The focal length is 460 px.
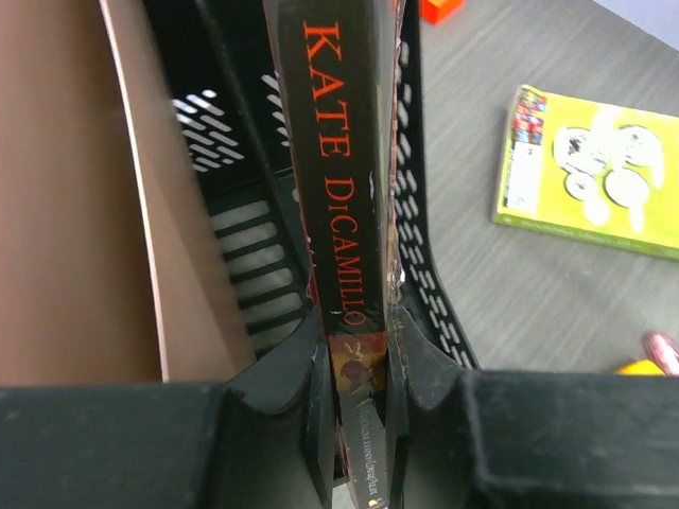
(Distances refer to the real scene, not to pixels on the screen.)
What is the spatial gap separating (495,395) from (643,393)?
0.011m

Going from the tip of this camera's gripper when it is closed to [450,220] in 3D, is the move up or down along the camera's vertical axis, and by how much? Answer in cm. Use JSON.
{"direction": "up", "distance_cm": 5.0}

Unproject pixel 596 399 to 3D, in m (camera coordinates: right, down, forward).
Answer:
(0.019, 0.011, 0.032)

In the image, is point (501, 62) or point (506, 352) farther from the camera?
point (501, 62)

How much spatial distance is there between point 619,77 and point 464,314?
312mm

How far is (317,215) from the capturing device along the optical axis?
82 millimetres

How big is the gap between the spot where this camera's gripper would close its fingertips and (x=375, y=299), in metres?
0.054

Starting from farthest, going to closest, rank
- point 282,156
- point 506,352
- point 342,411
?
point 506,352, point 282,156, point 342,411

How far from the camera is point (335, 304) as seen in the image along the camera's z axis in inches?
3.82

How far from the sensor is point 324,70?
6.4 cm

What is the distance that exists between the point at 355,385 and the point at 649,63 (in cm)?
53.6

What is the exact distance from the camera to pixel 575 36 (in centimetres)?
48.3

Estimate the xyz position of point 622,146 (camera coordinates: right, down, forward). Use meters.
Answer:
(0.258, -0.098, 0.401)

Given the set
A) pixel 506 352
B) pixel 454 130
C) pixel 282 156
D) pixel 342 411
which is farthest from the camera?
pixel 454 130

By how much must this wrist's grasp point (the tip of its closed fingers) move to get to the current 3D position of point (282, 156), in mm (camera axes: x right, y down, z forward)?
(-47, -91, 190)

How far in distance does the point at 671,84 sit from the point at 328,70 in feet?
1.788

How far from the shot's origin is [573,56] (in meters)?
0.473

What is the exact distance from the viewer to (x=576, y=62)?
47.1cm

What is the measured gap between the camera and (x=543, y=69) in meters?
0.469

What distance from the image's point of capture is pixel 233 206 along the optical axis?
40.9 centimetres

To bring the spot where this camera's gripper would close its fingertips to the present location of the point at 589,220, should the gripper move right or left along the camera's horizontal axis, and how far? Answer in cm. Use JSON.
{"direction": "right", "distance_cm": 21.0}

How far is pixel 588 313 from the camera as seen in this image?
1.235ft

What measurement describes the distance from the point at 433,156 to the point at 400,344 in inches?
14.30

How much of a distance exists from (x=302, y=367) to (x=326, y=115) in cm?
4.8

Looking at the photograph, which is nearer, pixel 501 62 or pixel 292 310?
pixel 292 310

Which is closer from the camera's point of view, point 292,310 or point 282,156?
point 282,156

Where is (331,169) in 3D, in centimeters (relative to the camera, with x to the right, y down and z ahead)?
(-0.1, -1.4, 7.5)
